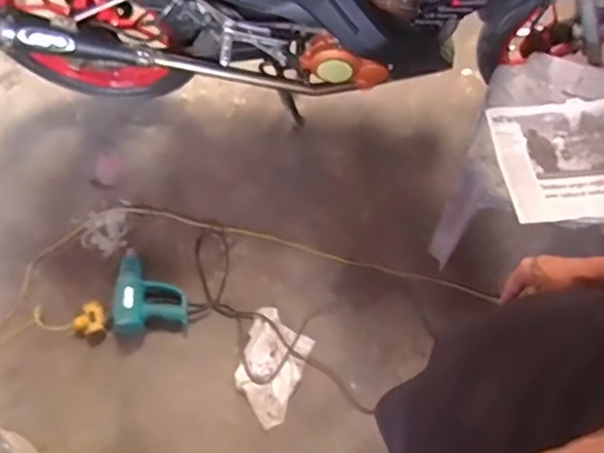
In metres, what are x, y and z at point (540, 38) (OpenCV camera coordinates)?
(0.565, -0.445, 1.384)

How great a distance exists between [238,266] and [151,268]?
0.767 ft

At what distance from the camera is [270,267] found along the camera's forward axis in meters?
1.590

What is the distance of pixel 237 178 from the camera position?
1.654 metres

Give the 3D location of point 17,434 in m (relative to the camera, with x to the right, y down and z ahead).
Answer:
(-0.697, 0.511, 1.435)

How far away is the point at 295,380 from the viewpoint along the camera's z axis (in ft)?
4.701

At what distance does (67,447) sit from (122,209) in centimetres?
62.9

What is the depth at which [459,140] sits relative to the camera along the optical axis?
1705 millimetres

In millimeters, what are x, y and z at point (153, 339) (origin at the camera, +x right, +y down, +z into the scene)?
(-384, 291, 1507)

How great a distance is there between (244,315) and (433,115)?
785mm

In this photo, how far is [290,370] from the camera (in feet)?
4.714

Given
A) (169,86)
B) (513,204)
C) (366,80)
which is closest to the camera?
(513,204)

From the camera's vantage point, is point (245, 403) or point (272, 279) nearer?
point (245, 403)

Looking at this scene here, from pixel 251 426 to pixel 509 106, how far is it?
0.942 meters

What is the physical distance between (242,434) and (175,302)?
373 mm

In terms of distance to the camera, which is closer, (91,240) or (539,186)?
(539,186)

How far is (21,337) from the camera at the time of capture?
5.042 ft

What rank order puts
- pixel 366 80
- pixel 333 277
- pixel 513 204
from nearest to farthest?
1. pixel 513 204
2. pixel 366 80
3. pixel 333 277

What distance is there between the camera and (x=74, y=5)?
57.27 inches

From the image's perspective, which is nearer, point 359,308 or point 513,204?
point 513,204

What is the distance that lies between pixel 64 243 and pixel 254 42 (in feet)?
2.514

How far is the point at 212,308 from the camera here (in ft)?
4.977

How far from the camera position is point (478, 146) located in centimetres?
119.8
